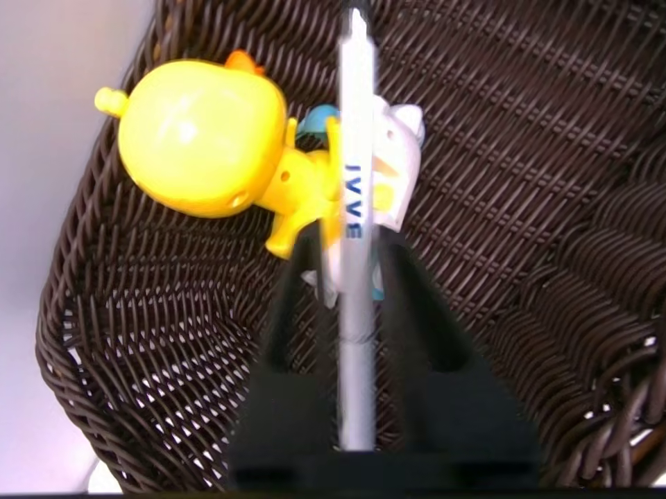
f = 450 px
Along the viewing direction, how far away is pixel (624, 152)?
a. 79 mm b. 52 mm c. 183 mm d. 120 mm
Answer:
c.
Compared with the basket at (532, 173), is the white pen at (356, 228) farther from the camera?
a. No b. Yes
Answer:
a.
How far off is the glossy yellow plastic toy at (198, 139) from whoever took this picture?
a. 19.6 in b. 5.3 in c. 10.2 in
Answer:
b.
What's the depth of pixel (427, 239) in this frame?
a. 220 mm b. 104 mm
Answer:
a.
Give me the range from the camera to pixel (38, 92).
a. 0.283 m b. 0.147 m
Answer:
b.
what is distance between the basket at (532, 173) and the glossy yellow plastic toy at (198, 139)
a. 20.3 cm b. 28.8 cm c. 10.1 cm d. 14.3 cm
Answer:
d.
